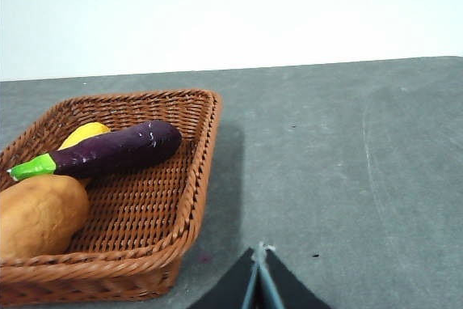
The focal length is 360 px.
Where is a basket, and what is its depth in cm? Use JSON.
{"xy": [124, 256], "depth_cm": 21.5}
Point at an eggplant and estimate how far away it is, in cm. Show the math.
Position in the image: (140, 146)
Edge pixels: (17, 180), (180, 134)
Span in the image = sqrt((180 - 17)^2 + (180 - 134)^2) = 169 px
Real span: about 16.2 cm
Depth = focal length * real span / span in the image = 360 * 16.2 / 169 = 34.5 cm
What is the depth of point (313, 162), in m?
0.42
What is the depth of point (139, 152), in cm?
36.0
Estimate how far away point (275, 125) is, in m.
0.50
